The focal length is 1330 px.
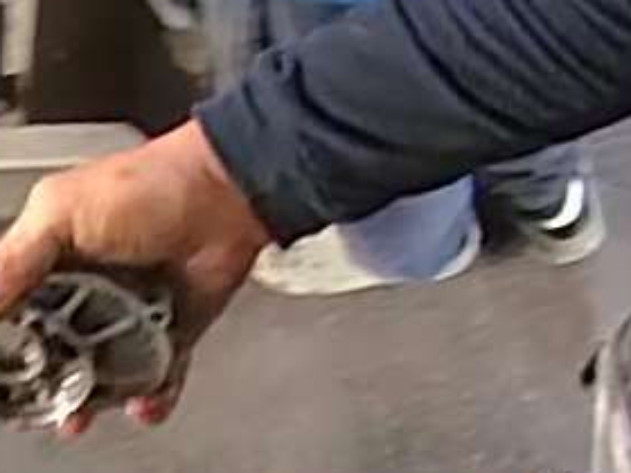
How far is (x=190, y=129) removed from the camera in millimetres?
547

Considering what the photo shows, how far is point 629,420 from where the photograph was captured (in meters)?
0.715

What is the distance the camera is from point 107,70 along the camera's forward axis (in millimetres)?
1817

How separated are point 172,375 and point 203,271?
6.3cm

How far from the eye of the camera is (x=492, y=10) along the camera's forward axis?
1.648 feet

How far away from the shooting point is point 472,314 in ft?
5.189

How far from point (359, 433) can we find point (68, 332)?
96.2cm

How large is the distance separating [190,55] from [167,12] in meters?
0.208

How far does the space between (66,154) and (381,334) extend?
51.5 centimetres

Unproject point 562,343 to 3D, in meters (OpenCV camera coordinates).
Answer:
(0.288, 0.126, 1.573)

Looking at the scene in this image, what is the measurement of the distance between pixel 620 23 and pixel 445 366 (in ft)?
3.502

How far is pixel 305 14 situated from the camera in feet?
2.743

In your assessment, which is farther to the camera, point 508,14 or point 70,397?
point 70,397

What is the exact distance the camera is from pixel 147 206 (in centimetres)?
53.5

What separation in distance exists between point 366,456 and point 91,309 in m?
0.961

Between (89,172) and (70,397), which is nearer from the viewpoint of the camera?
(89,172)

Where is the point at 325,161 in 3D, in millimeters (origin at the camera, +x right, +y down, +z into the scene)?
(4, -30, 537)

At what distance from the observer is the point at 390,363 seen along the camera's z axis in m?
1.536

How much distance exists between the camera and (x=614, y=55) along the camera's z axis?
0.507 metres

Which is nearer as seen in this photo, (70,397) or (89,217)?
(89,217)

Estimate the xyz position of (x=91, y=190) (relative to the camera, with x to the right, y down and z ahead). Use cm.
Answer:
(-9.0, -1.9, 53.2)
